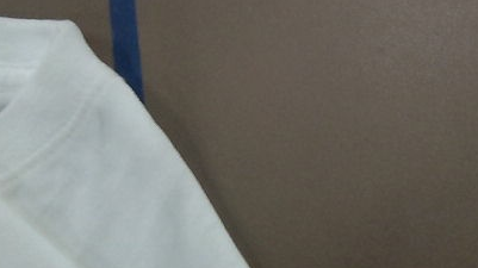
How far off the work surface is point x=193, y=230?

0.0 inches.

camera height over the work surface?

7.2 inches.

